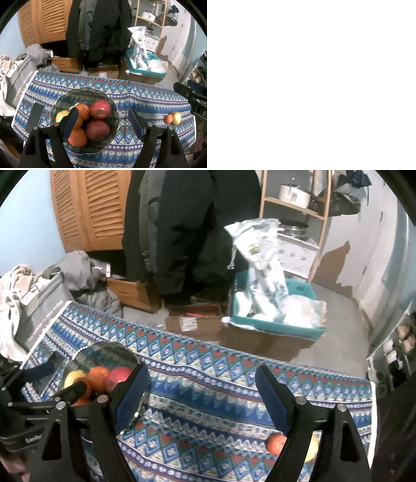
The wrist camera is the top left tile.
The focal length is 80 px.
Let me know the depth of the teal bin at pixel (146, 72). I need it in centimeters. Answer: I'd say 49.4 centimeters.
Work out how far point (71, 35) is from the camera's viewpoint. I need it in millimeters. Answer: Somewhere near 443 millimeters.
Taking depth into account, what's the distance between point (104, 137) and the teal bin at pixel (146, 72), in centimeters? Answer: It's about 48.8 centimeters.
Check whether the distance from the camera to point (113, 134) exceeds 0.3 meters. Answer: No.
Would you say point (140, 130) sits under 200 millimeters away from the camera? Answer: Yes.
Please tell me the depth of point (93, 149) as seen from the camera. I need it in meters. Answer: 0.180 meters.
